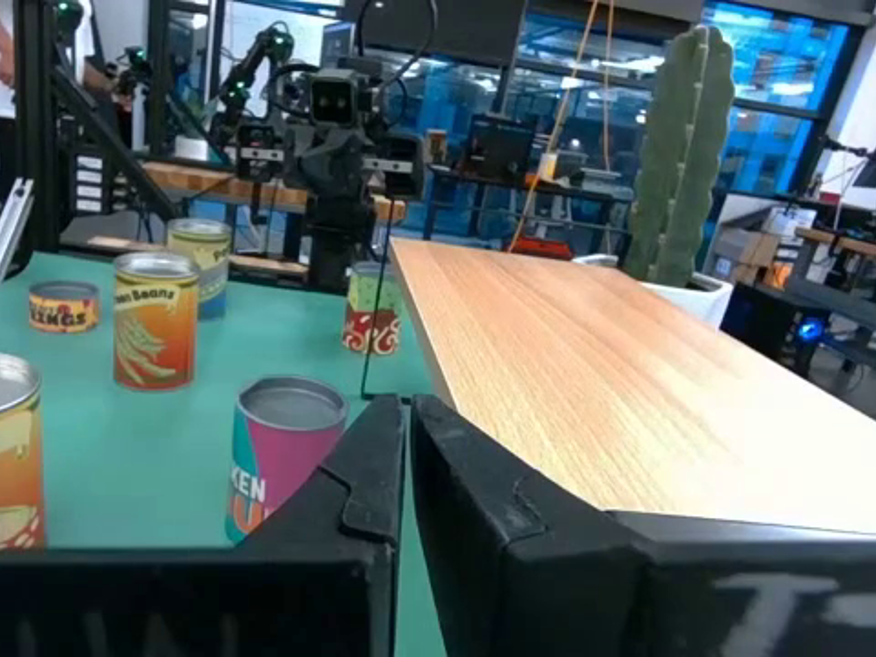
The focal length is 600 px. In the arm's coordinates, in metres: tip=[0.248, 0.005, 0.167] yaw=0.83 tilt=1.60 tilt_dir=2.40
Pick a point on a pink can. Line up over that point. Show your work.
Pink can: at (283, 453)
Going straight down, the gripper lands at: (391, 557)
Error right in the image ≈ -0.032 m
Error up in the image ≈ 0.167 m
Image right, in the arm's axes = (cos(yaw), sin(yaw)) = (cos(0.83), sin(0.83)) = (0.675, 0.738)
Image up, in the arm's axes = (-sin(yaw), cos(yaw)) = (-0.738, 0.675)
Move = error right × image right + error up × image up = -0.032 × (0.675, 0.738) + 0.167 × (-0.738, 0.675) = (-0.145, 0.089) m
New position = tip + move = (0.248, 0.005) + (-0.145, 0.089) = (0.103, 0.094) m
Distance to move = √((-0.145)² + 0.089²) = 0.170 m
Already lined up (within 0.02 m)? 0.170 ≥ 0.02, so no
